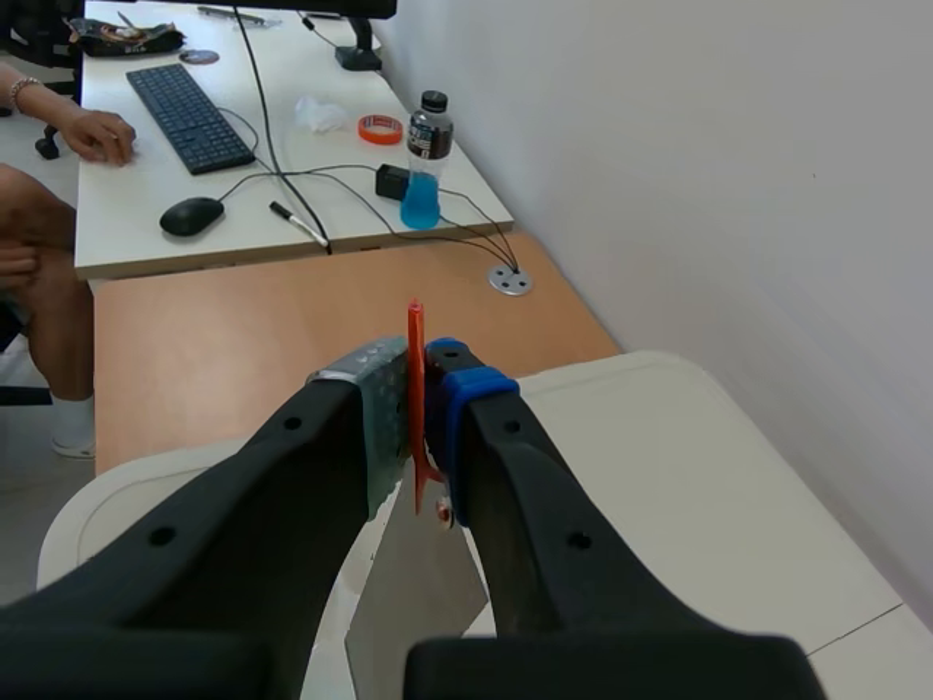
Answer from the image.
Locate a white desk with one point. column 328, row 149
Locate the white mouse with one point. No white mouse in this image
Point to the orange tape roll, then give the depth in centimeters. column 381, row 130, 117 cm
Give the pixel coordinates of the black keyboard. column 187, row 118
